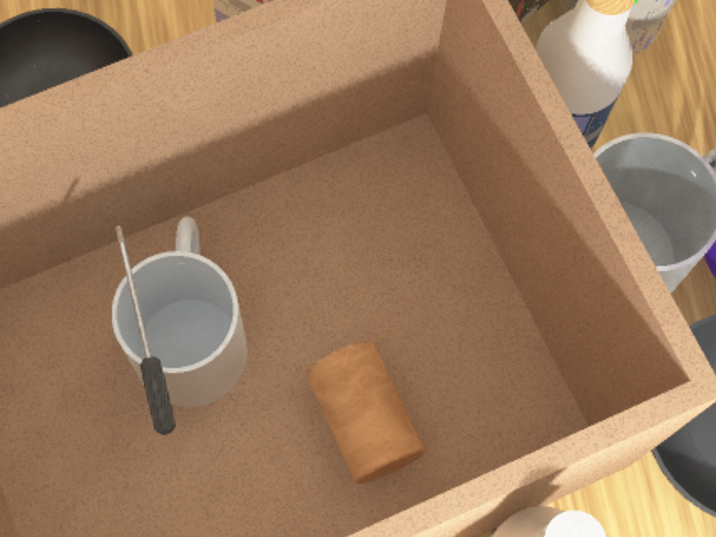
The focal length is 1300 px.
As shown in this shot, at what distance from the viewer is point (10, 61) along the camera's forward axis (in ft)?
3.097

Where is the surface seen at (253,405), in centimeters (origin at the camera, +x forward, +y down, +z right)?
(87.9, 9.3, -7.1)

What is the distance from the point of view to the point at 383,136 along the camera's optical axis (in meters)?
0.943

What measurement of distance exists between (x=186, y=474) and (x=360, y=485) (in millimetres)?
116

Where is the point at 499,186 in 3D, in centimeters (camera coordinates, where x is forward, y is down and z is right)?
(85.0, -5.3, 9.2)

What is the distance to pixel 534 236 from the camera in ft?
2.696

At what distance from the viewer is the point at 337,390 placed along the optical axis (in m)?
0.837

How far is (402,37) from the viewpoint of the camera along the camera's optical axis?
2.678 feet

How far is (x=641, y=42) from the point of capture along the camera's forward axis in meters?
0.951

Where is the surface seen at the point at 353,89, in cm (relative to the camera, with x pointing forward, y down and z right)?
(85.5, -11.7, -0.3)

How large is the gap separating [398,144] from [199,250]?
0.532 feet

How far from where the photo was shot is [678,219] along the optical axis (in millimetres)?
895

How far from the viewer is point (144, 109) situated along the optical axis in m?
0.752

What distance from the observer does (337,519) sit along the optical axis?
857 millimetres
